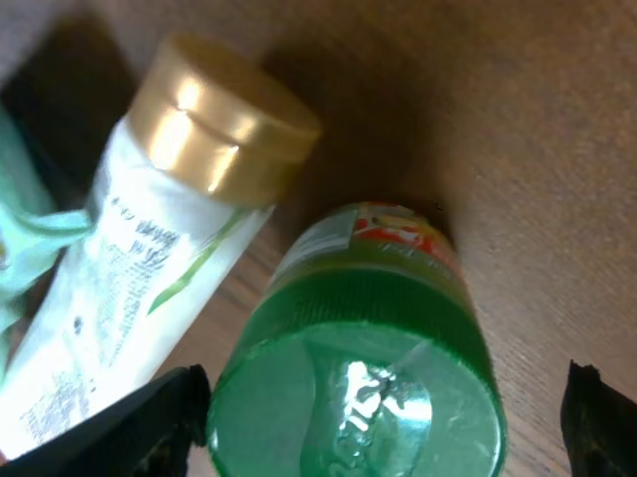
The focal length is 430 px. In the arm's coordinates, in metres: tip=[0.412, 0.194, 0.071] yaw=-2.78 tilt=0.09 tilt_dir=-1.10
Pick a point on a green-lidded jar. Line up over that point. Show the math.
Green-lidded jar: at (356, 395)
Where the gripper would land: (373, 394)
Error right in the image ≈ -0.003 m
Error up in the image ≈ 0.002 m
Image right, in the arm's axes = (cos(yaw), sin(yaw)) = (cos(-2.78), sin(-2.78)) = (-0.935, -0.354)
Image up, in the arm's axes = (-sin(yaw), cos(yaw)) = (0.354, -0.935)
Move = error right * image right + error up * image up = -0.003 * (-0.935, -0.354) + 0.002 * (0.354, -0.935) = (0.004, -0.001) m
Goal = tip + move = (0.412, 0.194) + (0.004, -0.001) = (0.416, 0.193) m
Distance to move = sqrt(0.004^2 + (-0.001)^2) = 0.004 m
Lined up before moving (within 0.02 m)? 0.004 < 0.02, so yes
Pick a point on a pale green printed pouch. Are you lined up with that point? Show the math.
Pale green printed pouch: at (11, 236)
Where the gripper would land: (373, 394)
Error right in the image ≈ -0.103 m
Error up in the image ≈ 0.024 m
Image right, in the arm's axes = (cos(yaw), sin(yaw)) = (cos(-2.78), sin(-2.78)) = (-0.935, -0.354)
Image up, in the arm's axes = (-sin(yaw), cos(yaw)) = (0.354, -0.935)
Move = error right * image right + error up * image up = -0.103 * (-0.935, -0.354) + 0.024 * (0.354, -0.935) = (0.105, 0.014) m
Goal = tip + move = (0.412, 0.194) + (0.105, 0.014) = (0.517, 0.208) m
Distance to move = sqrt(0.105^2 + 0.014^2) = 0.106 m
Lined up (within 0.02 m)? 0.106 >= 0.02, so no
